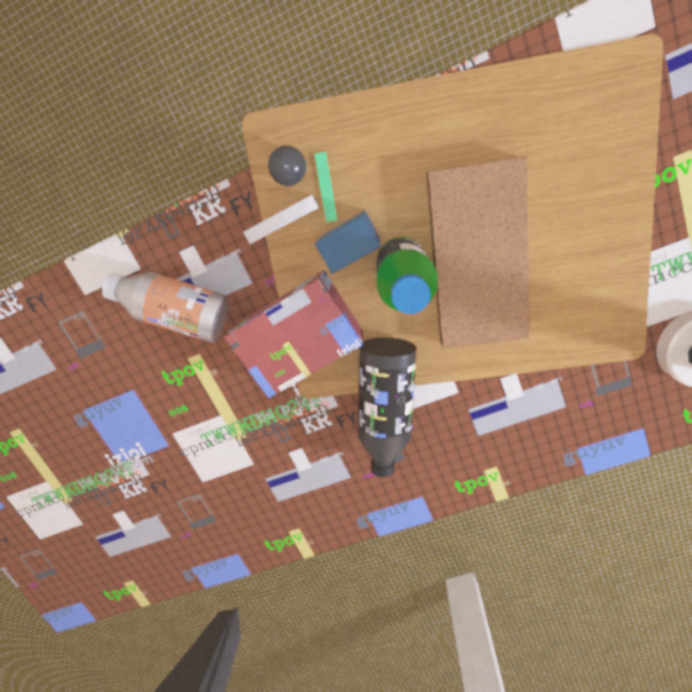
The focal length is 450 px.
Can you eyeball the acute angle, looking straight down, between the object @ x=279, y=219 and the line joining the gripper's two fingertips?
Around 25 deg.
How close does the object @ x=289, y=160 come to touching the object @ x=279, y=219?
Around 19 mm.
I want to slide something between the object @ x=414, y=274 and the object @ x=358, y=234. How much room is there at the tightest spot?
Around 8 mm.
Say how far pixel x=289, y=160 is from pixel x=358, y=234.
Around 105 mm.
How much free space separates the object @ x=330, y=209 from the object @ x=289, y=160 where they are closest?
Around 13 mm.
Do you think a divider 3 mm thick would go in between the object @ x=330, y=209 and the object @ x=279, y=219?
Yes.
